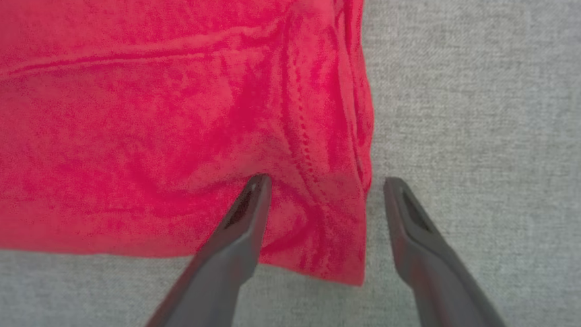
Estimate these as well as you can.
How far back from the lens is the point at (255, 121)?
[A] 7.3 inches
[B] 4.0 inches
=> B
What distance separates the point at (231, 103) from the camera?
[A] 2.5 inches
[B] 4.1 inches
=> B
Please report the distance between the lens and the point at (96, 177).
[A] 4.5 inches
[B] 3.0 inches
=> A
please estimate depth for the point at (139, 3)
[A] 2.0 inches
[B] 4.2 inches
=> B
